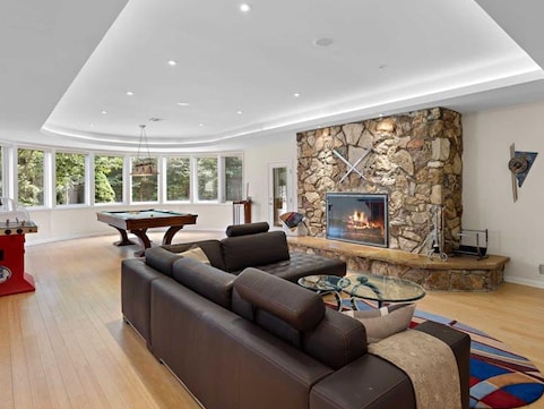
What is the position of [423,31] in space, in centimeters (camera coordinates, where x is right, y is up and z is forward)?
(136, 155, 298)

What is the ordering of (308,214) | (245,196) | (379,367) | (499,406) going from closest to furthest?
(379,367)
(499,406)
(308,214)
(245,196)

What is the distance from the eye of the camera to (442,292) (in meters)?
4.38

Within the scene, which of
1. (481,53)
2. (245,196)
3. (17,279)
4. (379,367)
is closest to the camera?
(379,367)

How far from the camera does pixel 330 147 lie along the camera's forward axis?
6.41 metres

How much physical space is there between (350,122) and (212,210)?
589 centimetres

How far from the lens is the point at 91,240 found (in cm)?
875

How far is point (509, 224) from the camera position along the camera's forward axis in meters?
4.74

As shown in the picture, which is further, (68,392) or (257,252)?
(257,252)

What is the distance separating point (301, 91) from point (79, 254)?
5425 mm

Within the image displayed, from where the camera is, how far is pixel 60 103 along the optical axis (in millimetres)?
5717

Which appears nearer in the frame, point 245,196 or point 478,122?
point 478,122

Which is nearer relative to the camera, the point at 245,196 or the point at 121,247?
the point at 121,247

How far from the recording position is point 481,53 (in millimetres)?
3470

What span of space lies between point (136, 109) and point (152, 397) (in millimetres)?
4980

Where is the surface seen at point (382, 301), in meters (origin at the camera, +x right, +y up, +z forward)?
(0.85, -0.74, 2.64)

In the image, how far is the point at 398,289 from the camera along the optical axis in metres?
2.87

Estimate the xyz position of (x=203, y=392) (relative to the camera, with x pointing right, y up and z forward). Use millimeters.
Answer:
(-404, -1112, 2125)

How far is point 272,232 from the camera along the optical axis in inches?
178

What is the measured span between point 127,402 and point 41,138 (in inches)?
285

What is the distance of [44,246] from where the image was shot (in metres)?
8.01

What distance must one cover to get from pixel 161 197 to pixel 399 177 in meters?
7.62

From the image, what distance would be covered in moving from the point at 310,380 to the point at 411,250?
4.30 meters
